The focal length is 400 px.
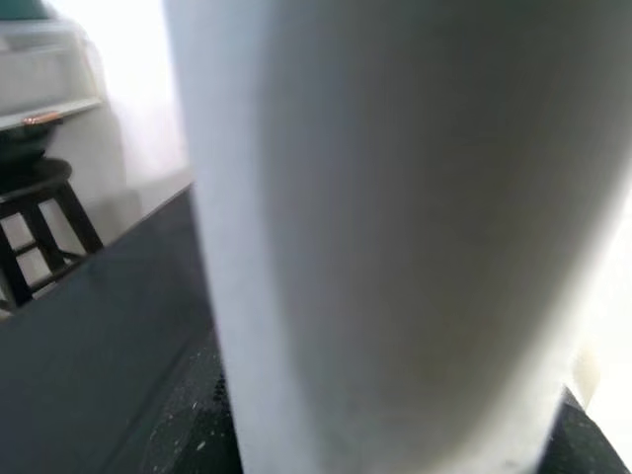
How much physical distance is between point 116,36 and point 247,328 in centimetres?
93.8

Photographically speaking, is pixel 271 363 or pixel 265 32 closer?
pixel 271 363

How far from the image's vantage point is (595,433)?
6.7cm

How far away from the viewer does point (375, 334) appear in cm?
5.6

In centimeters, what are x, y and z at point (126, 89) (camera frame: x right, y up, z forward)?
(-40.9, 31.1, 85.4)

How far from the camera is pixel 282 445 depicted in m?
0.07

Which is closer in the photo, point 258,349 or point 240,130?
point 258,349

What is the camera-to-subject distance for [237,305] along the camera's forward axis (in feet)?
0.22

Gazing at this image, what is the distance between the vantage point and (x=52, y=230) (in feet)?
3.11

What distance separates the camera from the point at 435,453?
6.6 centimetres

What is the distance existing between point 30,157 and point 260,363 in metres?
0.95

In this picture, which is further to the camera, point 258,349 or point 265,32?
point 265,32

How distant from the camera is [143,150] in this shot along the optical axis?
3.039ft

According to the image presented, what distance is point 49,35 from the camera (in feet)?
2.48

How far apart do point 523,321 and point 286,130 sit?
50mm

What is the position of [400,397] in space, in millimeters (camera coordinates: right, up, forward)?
(12, -24, 59)

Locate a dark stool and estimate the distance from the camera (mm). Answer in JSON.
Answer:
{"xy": [39, 216], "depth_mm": 870}

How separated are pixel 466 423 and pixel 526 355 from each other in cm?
1.5

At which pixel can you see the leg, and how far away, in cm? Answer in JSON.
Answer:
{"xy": [396, 238], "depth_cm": 5.4}
